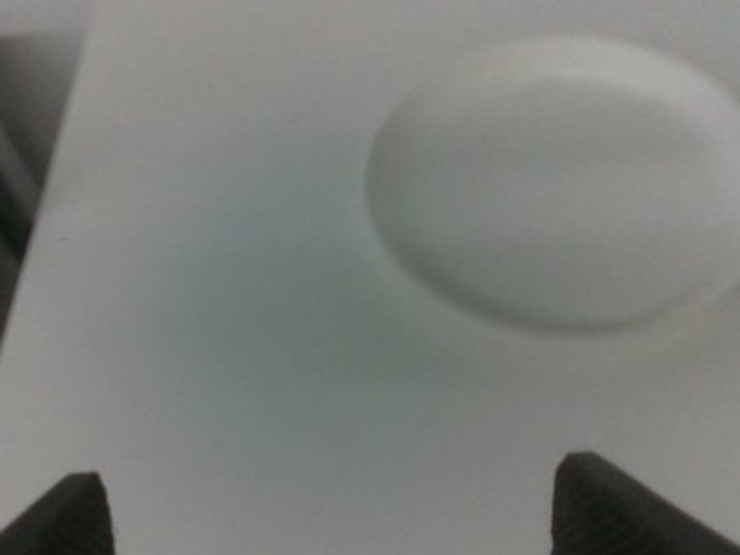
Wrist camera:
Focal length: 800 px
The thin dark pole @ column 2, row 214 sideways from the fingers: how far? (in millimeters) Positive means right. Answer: -156
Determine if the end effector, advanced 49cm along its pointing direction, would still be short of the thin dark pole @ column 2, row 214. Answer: no
